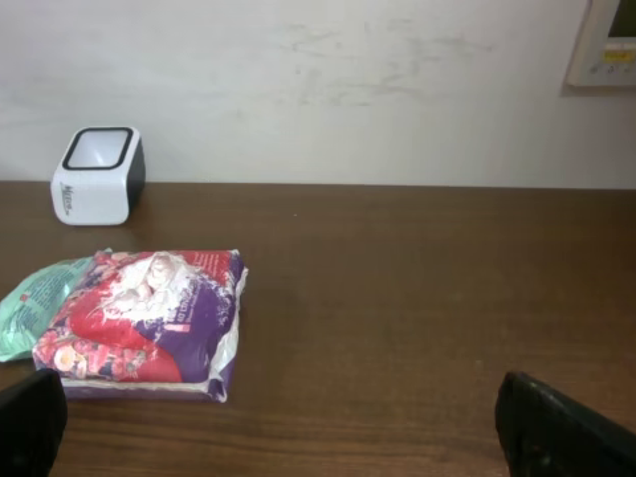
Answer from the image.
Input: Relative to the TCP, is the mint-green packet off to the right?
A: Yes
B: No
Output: B
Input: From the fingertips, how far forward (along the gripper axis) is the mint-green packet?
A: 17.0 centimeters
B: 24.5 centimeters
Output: A
